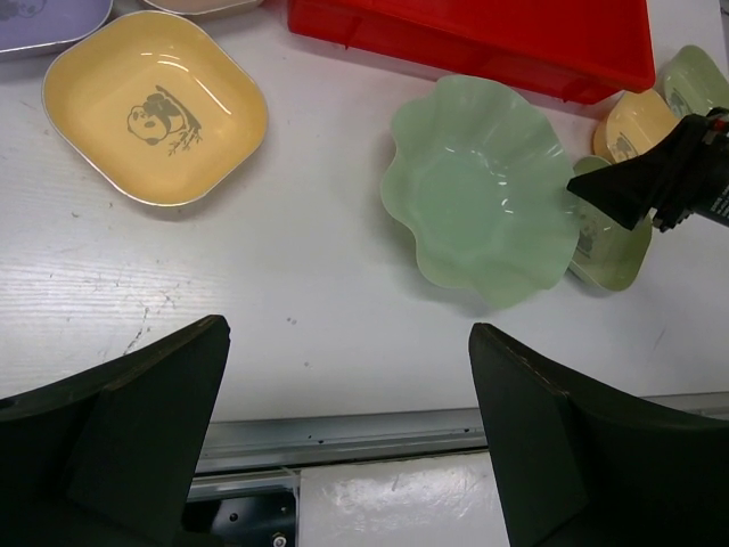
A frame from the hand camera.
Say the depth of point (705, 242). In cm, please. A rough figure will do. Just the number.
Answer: 64
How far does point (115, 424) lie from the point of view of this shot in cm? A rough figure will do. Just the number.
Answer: 8
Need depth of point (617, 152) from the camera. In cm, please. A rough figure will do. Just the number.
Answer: 59
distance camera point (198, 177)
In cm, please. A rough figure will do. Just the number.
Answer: 37
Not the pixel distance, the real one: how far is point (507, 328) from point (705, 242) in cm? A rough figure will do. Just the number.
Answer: 38
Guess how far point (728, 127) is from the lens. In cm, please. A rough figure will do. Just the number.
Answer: 35
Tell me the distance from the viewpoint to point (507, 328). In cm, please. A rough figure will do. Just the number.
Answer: 48
